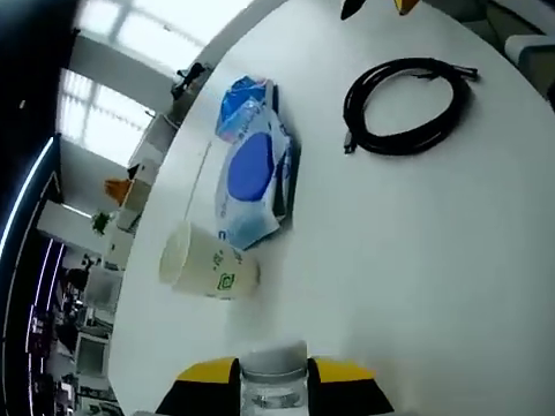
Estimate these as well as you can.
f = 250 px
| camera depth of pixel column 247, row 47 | 1038 mm. |
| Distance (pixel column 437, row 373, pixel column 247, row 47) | 1333 mm. |
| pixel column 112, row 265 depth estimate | 2554 mm. |
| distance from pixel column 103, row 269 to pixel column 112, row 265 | 428 mm. |
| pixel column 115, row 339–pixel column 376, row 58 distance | 1071 mm. |
